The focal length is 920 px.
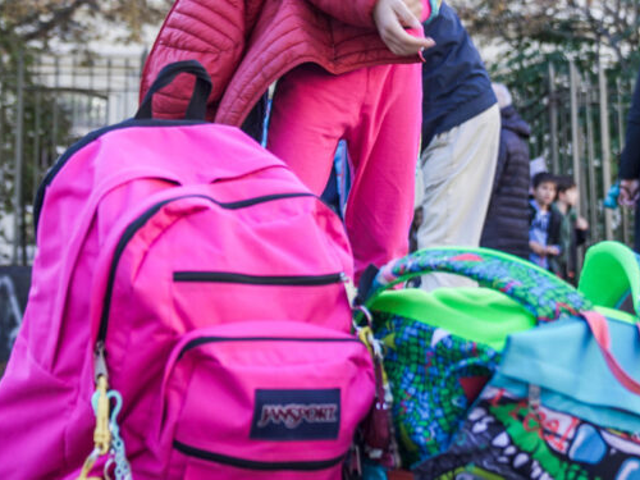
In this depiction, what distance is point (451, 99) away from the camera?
160 inches

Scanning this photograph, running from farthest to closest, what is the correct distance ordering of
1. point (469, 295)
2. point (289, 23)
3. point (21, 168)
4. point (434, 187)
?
point (21, 168), point (434, 187), point (289, 23), point (469, 295)

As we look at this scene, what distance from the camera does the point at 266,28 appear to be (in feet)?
8.21

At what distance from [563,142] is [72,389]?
6.61 meters

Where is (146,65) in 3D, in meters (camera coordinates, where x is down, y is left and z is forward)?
(-0.47, 0.47, 2.52)

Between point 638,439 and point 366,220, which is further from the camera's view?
point 366,220

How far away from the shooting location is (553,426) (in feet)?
4.72

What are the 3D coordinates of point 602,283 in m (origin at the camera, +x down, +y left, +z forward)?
(0.09, -0.59, 1.90)

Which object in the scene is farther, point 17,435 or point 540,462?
point 17,435

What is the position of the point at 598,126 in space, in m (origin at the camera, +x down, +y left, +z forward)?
(-1.00, -2.43, 7.97)

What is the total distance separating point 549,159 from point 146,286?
6824mm

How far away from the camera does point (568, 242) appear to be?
286 inches

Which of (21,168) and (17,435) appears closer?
(17,435)

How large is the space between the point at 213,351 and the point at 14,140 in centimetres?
669

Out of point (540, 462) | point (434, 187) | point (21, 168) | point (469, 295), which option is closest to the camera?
point (540, 462)

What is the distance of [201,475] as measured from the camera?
4.84 feet

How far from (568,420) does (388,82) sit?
1459mm

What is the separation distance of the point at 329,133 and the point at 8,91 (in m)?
5.80

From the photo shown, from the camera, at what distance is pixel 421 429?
5.15 ft

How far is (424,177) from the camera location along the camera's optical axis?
162 inches

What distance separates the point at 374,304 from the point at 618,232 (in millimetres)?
6721

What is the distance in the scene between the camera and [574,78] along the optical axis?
7.36m

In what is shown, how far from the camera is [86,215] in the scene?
1634 millimetres
